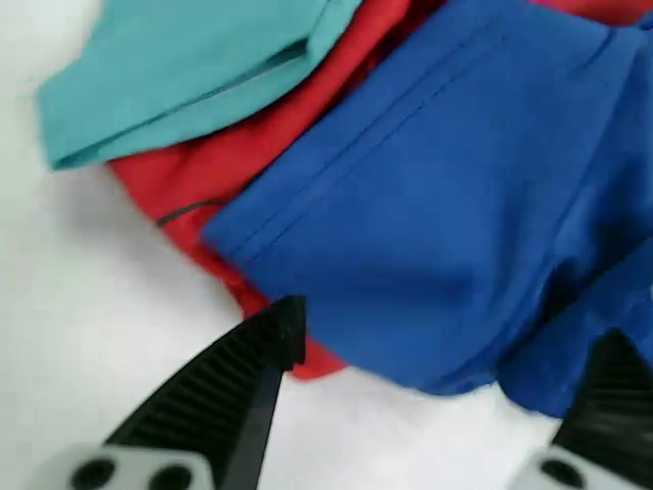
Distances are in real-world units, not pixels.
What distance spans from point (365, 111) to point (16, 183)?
0.557ft

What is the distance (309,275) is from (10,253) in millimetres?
149

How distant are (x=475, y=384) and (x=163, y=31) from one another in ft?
0.67

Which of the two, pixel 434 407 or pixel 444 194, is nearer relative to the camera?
pixel 444 194

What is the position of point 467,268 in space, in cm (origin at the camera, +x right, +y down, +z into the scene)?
(5.8, 1.0, 18.9)

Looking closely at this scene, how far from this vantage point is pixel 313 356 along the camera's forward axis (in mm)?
212

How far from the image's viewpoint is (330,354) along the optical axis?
0.21 metres

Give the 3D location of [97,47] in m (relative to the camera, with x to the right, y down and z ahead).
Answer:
(-0.099, -0.085, 0.200)

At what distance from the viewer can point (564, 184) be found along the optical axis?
18.2 cm

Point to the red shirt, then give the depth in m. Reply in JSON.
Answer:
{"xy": [205, 195], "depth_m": 0.204}

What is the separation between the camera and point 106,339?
0.747ft

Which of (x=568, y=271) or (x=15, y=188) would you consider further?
(x=15, y=188)

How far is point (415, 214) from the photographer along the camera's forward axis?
0.19 m

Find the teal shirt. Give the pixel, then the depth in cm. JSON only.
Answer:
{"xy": [185, 71], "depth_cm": 19.7}

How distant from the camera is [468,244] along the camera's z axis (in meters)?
0.19

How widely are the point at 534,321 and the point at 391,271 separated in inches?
2.44

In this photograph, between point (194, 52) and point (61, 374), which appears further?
point (61, 374)

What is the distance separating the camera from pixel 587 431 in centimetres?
8.2

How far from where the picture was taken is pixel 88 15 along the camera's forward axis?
0.21 m
